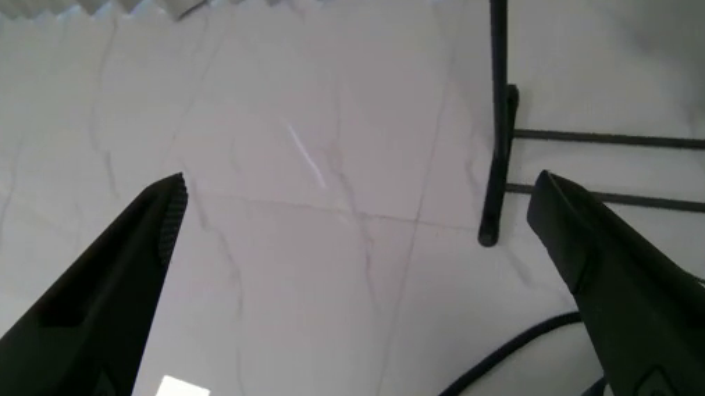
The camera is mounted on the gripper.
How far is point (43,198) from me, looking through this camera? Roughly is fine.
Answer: ~140 cm.
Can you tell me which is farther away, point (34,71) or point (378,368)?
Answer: Point (34,71).
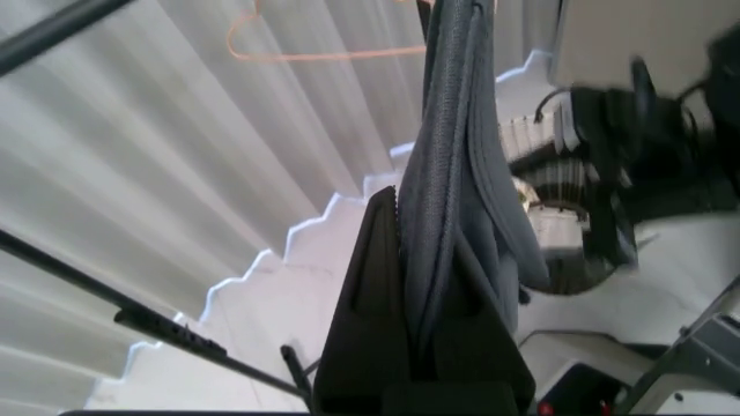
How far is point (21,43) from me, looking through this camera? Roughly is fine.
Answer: ~61 cm.
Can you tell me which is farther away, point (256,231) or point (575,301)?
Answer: Point (256,231).
